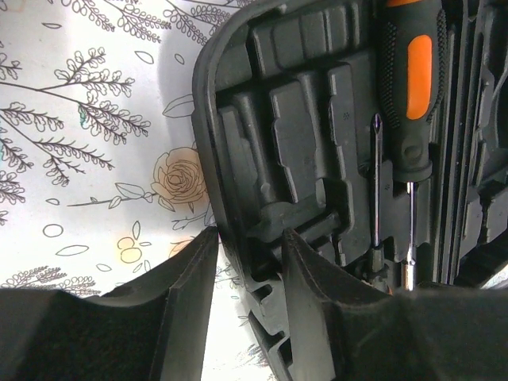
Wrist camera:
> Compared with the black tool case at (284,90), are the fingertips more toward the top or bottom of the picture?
Bottom.
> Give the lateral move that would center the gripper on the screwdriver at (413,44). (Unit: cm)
Right by 7.5 centimetres.
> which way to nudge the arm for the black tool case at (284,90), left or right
Right.
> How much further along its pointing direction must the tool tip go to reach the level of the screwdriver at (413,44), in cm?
5.9 centimetres.
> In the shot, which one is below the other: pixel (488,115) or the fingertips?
The fingertips.
